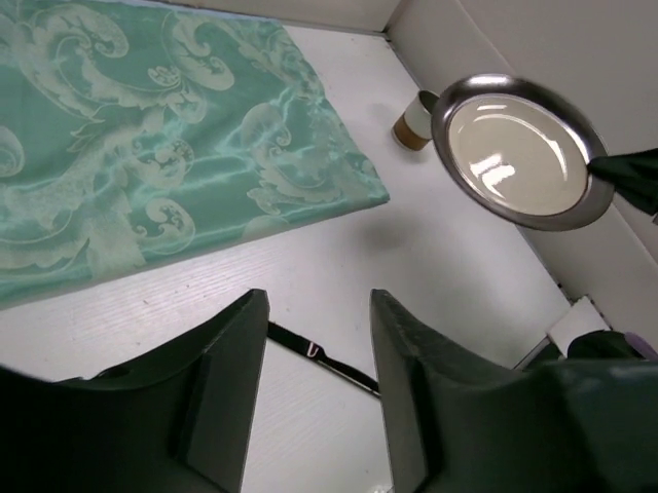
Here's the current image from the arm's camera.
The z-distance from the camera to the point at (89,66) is 47 cm.
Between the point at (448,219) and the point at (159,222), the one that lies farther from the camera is the point at (448,219).
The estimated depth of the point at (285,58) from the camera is 66 cm.
